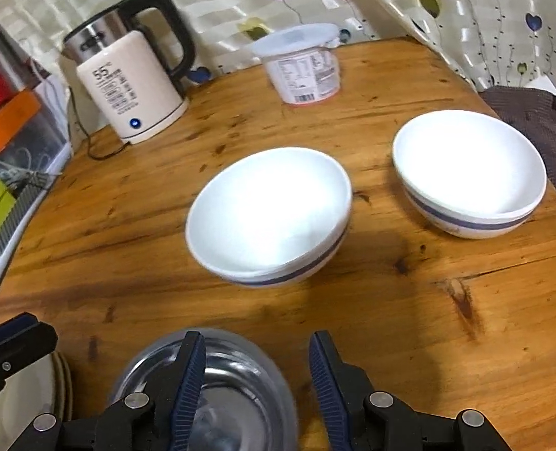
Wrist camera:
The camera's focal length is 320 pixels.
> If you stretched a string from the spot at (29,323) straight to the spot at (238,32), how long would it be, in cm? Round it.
~58 centimetres
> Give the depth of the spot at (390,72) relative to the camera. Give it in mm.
~404 millimetres
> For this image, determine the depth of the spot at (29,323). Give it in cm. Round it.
~15 centimetres
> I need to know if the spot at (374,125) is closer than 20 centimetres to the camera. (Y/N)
N
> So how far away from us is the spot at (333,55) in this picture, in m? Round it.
~0.35 metres
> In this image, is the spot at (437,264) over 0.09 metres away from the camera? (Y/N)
Y
